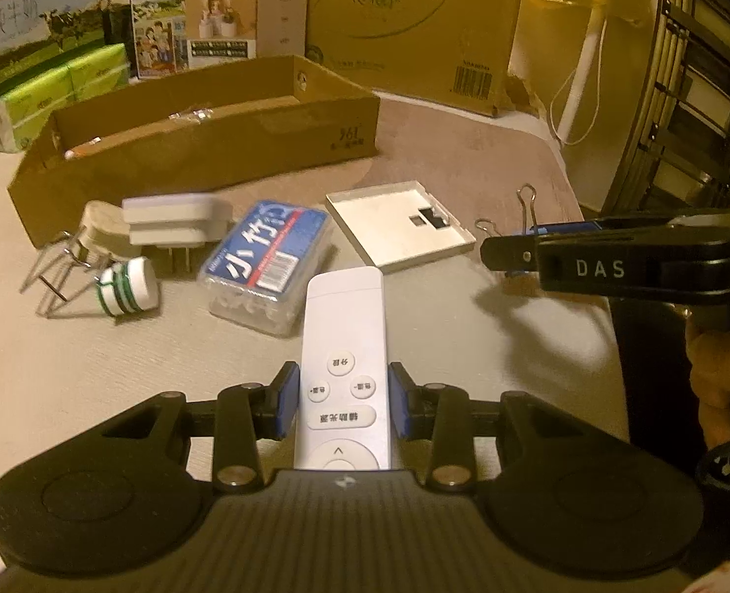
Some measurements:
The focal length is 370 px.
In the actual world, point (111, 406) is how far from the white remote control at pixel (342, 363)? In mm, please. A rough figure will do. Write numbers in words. One hundred twenty-six millimetres
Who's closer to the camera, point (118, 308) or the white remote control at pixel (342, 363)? The white remote control at pixel (342, 363)
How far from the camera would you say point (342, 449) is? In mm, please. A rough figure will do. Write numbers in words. One hundred twenty-two millimetres
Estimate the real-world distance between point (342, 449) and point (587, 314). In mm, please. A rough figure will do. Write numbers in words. Two hundred ten millimetres
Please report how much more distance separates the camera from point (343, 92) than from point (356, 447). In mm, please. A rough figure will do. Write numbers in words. Two hundred twenty-one millimetres
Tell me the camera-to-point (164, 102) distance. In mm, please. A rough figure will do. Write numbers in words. Three hundred sixty millimetres
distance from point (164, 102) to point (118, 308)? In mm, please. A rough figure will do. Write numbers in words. Three hundred twenty-eight millimetres
